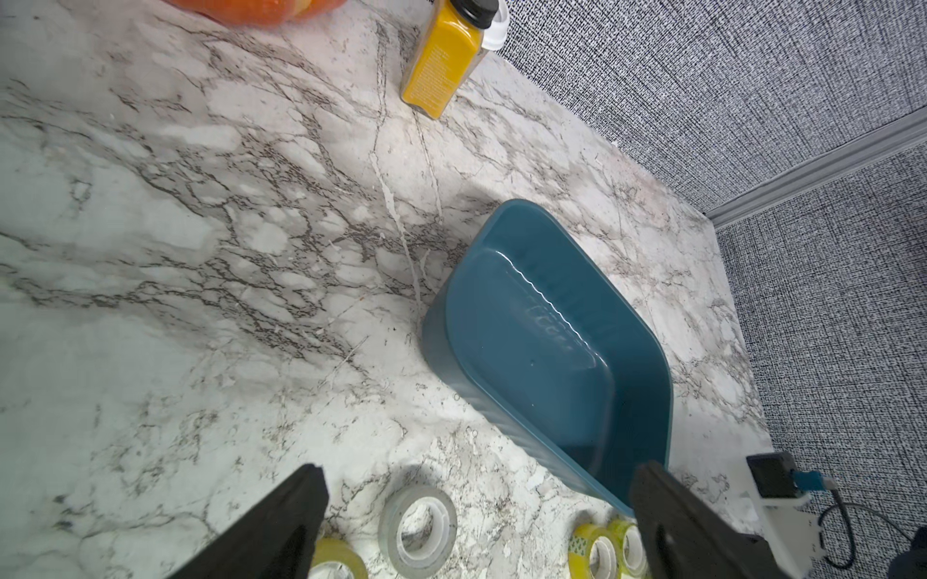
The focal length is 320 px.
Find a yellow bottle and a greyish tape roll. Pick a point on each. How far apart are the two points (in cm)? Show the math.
Yellow bottle: at (452, 39), depth ~ 25.6 cm
Greyish tape roll: at (423, 558), depth ~ 19.7 cm
Difference across the image ~ 33.9 cm
Depth difference = 25.6 - 19.7 = 5.9 cm
Straight-line distance = sqrt(difference across the image**2 + depth difference**2) = sqrt(33.9**2 + 5.9**2) = 34.4 cm
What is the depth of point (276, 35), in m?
0.253
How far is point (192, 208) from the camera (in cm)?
19.1
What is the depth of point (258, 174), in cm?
21.7
